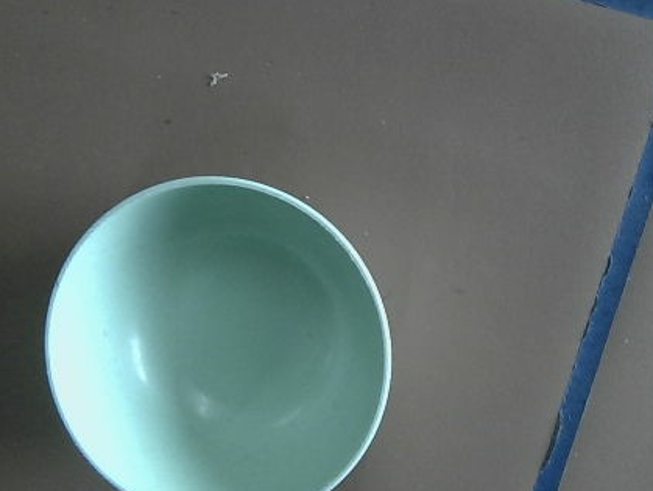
depth from camera for the point at 374,348
I need it in centimetres. Digits only. Answer: 28
Please estimate how far the point at 345,293 lies from the point at 645,359. I need it in centimetres. Digits only. Answer: 13
Find the depth of the point at 645,359. I need it in centimetres. Digits only. Answer: 30
I'd like the distance from the camera to the point at 636,7. I need it in centimetres. Digits only. Answer: 29
How far into the scene is the point at 114,466, counting from the camera in centimetres? Digits only. Answer: 29
Camera-to-point at 607,47 range in centimetres? Digits only. Answer: 29
What's the camera depth reading for the point at 345,293 in centimetres? Digits only. Answer: 29
